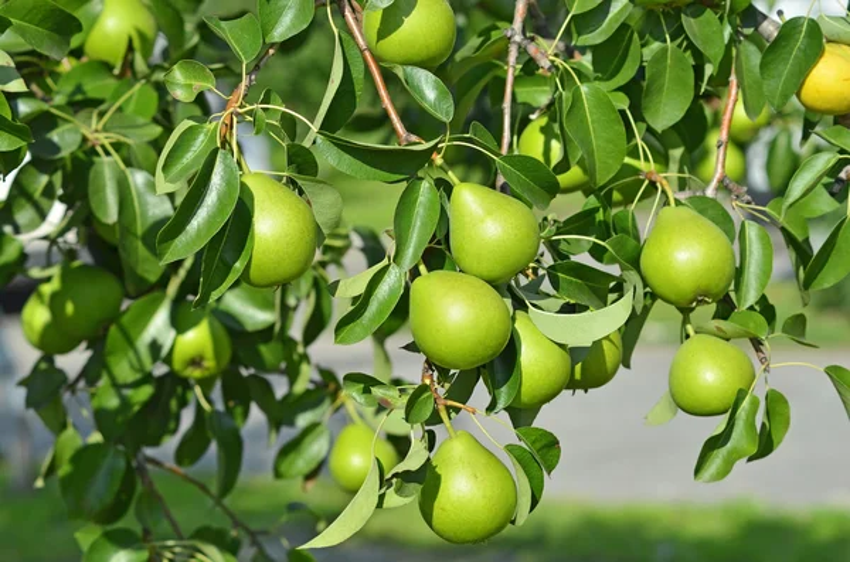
When the ripening pear at (278, 234) and the thin twig at (724, 136) are compared by distance to the camera, the closer is the ripening pear.
Weighing the surface at (299, 351) against the green leaf at (140, 230) for camera distance, the nearer is the green leaf at (140, 230).
The segment joining the green leaf at (140, 230) and the ripening pear at (278, 234) has a length of 343 mm.
The z-distance from the camera to the surface at (721, 265) is 1132 mm.
The thin twig at (724, 136) lies at a distance from the surface at (721, 265) of about 151 mm.
Seen from the camera, the surface at (257, 44) lies at a depth of 1105 mm.
